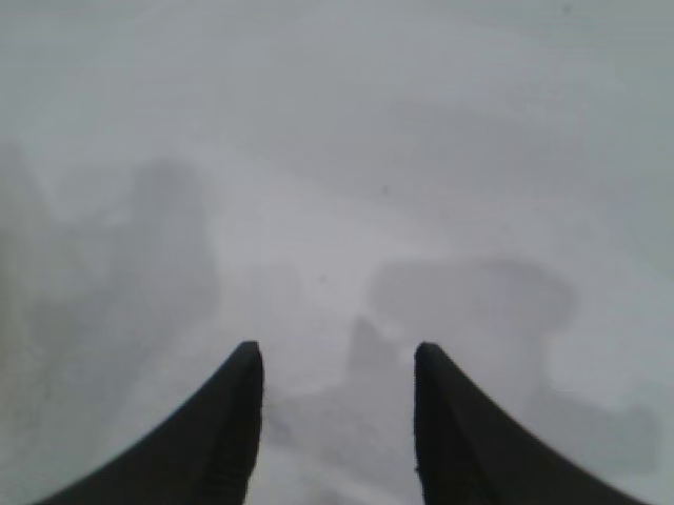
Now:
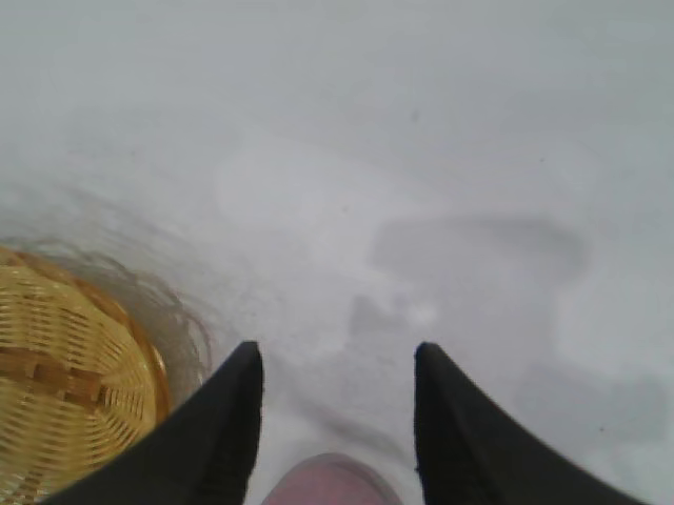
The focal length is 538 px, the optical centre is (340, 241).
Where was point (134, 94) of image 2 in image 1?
[123, 172]
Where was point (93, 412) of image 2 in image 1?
out of view
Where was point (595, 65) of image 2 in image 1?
[556, 139]
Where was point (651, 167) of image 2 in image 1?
[614, 233]
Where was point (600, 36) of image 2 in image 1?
[559, 113]
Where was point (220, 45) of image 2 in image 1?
[206, 125]
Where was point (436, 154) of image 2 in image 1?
[412, 224]
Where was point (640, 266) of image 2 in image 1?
[611, 329]
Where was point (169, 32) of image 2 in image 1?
[157, 113]
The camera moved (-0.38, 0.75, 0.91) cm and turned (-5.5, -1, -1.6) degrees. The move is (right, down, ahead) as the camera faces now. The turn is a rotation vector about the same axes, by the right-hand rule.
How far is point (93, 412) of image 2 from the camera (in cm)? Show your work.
Same point in image 1: out of view, so can't triangulate
Depth by eye ~ 24.3 cm
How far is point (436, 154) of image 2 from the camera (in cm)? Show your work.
Same point in image 1: (412, 224)
Lens distortion: small
Without the rotation = (412, 224) rotated by (5.5, 1, 1.6) degrees = (423, 174)
Parallax in y = 174 - 154 = 20 px
Pixels from centre = 174 - 241 = -67 px
Depth = (focal length * move down - pixels from centre * move ahead) / parallax = (538 * 0.75 - (-67) * 0.91) / 20 = (403.5 - (-60.97)) / 20 = 464.47 / 20 = 23.2 cm
